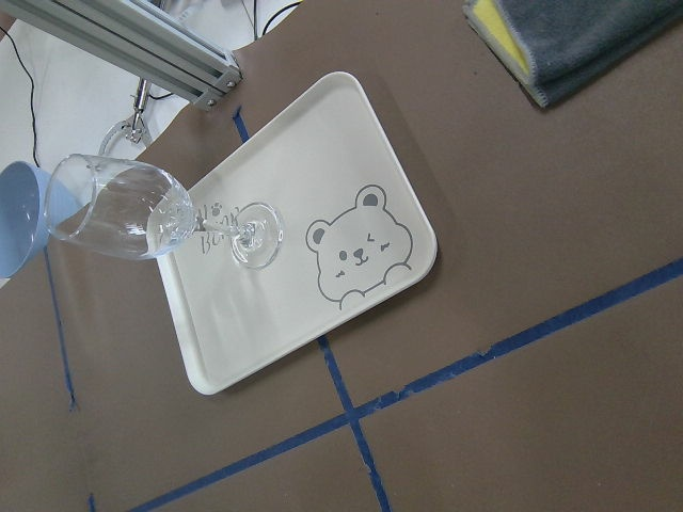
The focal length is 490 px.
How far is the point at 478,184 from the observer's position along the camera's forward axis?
15.49 inches

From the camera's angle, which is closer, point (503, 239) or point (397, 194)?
point (503, 239)

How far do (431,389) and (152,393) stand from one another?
34.6 cm

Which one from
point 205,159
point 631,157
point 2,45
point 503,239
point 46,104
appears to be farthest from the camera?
point 2,45

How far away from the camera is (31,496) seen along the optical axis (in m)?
0.680

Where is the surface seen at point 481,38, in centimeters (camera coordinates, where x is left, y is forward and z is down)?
(-11.4, 40.5, -17.7)

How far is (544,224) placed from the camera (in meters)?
0.363

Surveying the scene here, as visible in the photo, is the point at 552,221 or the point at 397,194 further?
the point at 397,194

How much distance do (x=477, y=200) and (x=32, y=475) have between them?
0.708m

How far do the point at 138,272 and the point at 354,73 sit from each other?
358 mm

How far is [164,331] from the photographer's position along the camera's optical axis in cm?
57.3

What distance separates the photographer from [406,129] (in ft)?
1.422

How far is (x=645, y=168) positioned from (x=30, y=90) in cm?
114.2

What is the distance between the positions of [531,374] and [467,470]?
0.089m

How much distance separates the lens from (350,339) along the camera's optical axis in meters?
0.439

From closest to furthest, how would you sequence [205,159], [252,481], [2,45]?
[252,481]
[205,159]
[2,45]

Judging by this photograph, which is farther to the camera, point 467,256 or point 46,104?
point 46,104

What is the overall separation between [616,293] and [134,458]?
1.752ft

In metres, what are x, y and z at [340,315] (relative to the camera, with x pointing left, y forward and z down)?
(0.002, 0.444, 0.055)

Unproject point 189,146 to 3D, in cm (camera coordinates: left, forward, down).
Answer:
(18.1, 58.1, -12.7)

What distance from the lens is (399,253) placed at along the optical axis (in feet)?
1.379

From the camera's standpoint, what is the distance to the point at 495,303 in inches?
14.79

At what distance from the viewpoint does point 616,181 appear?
341mm
